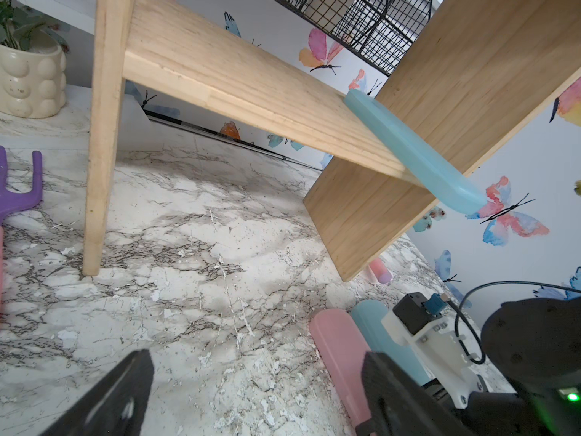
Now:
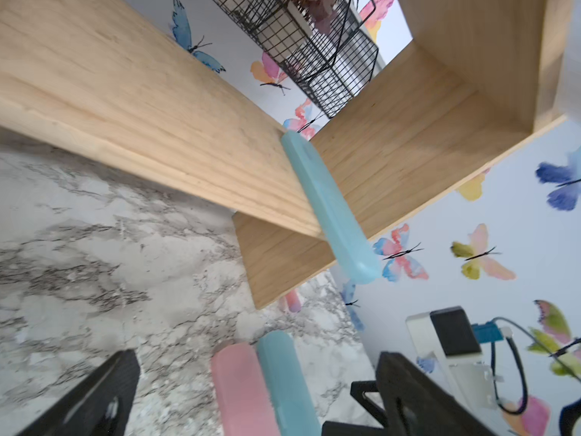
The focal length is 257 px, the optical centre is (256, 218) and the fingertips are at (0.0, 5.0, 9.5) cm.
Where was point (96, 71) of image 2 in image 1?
[193, 50]
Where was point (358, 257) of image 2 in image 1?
[456, 183]
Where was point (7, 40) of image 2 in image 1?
[140, 32]
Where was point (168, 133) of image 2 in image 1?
[252, 87]
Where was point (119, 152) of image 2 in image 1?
[222, 97]
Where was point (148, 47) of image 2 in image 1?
[220, 37]
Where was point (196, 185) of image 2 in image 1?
[282, 123]
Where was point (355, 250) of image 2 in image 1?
[450, 177]
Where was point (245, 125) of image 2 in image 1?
[309, 89]
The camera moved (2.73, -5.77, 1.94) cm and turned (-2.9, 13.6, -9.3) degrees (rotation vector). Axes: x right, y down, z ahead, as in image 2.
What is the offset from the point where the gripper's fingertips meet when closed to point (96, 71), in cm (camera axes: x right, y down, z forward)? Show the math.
In image 1: (193, 50)
Lens distortion: small
With the camera's turn undone = (193, 50) rotated by (2.9, -13.6, 9.3) degrees = (153, 2)
Shift in y = 2 - 71 = -69 px
Pixels from centre = 2 - 218 = -216 px
Depth = (focal length * move down - pixels from centre * move ahead) / shift = (257 * (-5.77) - (-216) * 1.94) / (-69) = (-1482.89 - (-419.04)) / (-69) = -1063.85 / (-69) = 15.4 cm
Right of the camera: about -9.7 cm
Down from the camera: about -8.3 cm
Offset = (right, down, depth) - fingertips = (-9.7, -8.3, 15.4) - (0.0, 5.0, 9.5) = (-9.7, -13.3, 5.9) cm
Between the fingers? no
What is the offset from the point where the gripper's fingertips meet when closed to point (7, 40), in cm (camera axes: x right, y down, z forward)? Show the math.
In image 1: (140, 32)
Lens distortion: small
With the camera's turn undone = (140, 32) rotated by (2.9, -13.6, 9.3) degrees = (90, -42)
Shift in x = 90 - 7 = 83 px
Pixels from centre = 90 - 256 = -166 px
Depth = (focal length * move right - pixels from centre * move ahead) / shift = (257 * 2.73 - (-166) * 1.94) / 83 = (701.61 - (-322.04)) / 83 = 1023.65 / 83 = 12.3 cm
Right of the camera: about -12.0 cm
Down from the camera: about -8.0 cm
Offset = (right, down, depth) - fingertips = (-12.0, -8.0, 12.3) - (0.0, 5.0, 9.5) = (-12.0, -13.0, 2.8) cm
Between the fingers? no
